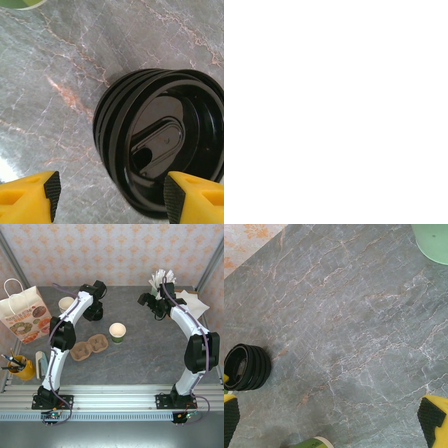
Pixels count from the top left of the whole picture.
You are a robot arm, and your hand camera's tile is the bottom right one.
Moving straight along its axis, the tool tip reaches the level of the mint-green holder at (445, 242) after 5 in.
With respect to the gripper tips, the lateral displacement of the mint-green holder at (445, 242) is 4 in to the right.
